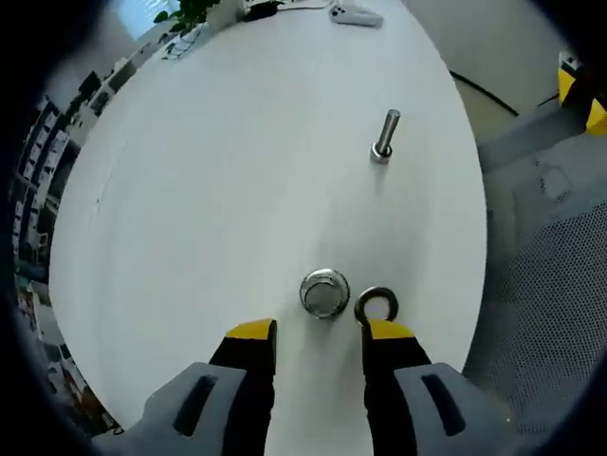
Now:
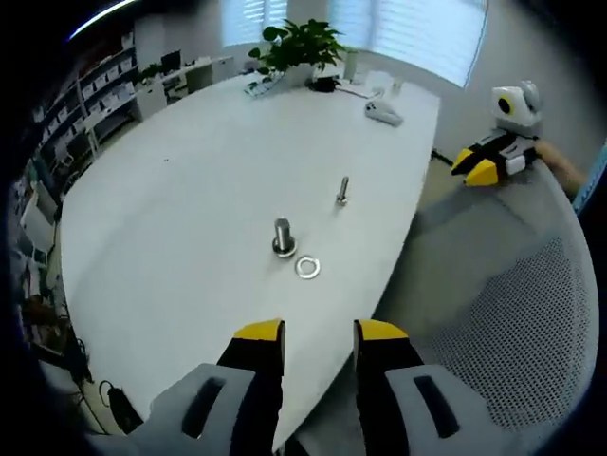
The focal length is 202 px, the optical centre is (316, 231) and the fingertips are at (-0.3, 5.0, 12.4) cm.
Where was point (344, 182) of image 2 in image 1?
[391, 121]
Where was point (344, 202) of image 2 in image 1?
[387, 157]
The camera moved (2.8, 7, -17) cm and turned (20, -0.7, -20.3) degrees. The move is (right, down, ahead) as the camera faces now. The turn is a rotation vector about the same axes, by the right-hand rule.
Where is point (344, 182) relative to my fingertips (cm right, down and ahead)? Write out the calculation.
Match in image 1: (391, 121)
Lens distortion: too large to triangulate
Depth by eye: about 31.7 cm
Right of the camera: about 4.5 cm
Down from the camera: about -7.8 cm
Offset = (right, down, depth) - fingertips = (4.5, -7.8, 31.7) - (-0.3, 5.0, 12.4) = (4.8, -12.8, 19.3) cm
Between the fingers? no
